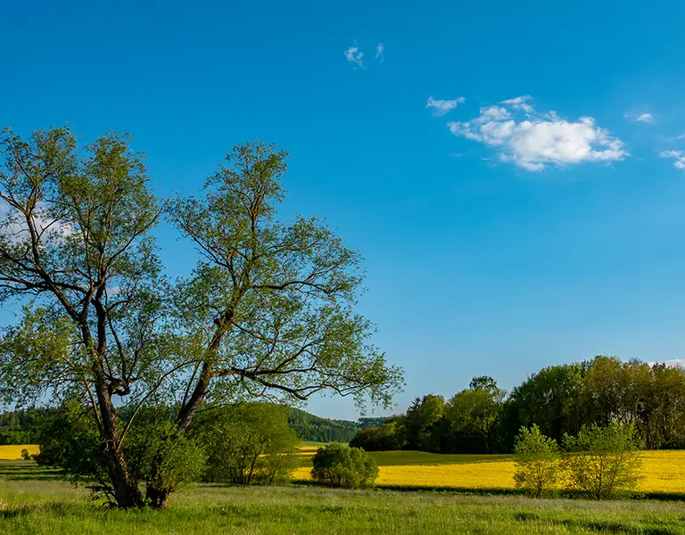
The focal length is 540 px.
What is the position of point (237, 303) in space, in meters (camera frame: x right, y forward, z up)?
(-3.29, 16.83, -1.13)

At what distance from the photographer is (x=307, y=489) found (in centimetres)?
3581

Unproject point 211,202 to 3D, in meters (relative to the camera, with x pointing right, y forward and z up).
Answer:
(-4.51, 18.52, 2.23)

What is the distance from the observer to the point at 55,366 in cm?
1477

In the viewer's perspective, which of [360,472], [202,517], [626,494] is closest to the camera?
[202,517]

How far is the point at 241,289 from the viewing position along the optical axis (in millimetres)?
17203

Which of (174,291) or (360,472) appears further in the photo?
(360,472)

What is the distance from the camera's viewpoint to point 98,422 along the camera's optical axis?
16.2 meters

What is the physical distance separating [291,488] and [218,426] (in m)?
23.6

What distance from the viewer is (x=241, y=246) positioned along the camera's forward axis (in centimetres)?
1816

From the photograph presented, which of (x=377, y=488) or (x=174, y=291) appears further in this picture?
(x=377, y=488)

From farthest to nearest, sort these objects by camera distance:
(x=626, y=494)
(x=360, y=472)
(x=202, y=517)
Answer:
1. (x=360, y=472)
2. (x=626, y=494)
3. (x=202, y=517)

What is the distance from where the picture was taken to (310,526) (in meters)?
13.9

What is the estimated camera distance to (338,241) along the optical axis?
18.5 metres

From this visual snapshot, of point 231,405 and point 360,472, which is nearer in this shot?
point 231,405

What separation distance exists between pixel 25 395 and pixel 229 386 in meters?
5.67

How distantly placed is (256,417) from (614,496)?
2386 centimetres

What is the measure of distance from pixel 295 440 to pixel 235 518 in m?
34.6

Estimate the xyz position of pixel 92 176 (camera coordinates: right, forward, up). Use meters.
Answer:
(-7.97, 17.08, 2.91)

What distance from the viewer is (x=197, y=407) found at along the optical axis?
56.5ft

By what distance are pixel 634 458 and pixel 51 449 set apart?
31.2 m

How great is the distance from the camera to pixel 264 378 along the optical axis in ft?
57.2

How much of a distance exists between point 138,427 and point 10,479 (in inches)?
1438
